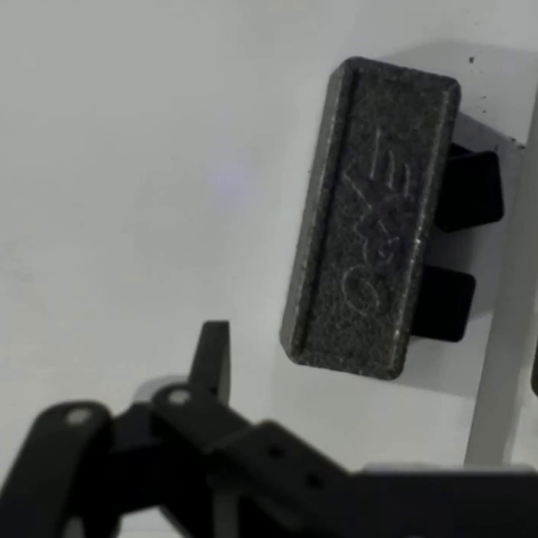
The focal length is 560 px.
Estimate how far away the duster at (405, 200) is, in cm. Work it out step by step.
True size ≈ 12.5 cm
Edge pixels: (371, 377), (430, 73)
Apparent size = √((430 - 371)² + (377 - 73)²) = 310 px
Depth = focal length · true size / apparent size = 560 · 12.5 / 310 = 22.6 cm
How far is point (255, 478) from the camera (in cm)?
8.6
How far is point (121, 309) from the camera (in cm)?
24.0
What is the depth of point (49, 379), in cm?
23.7
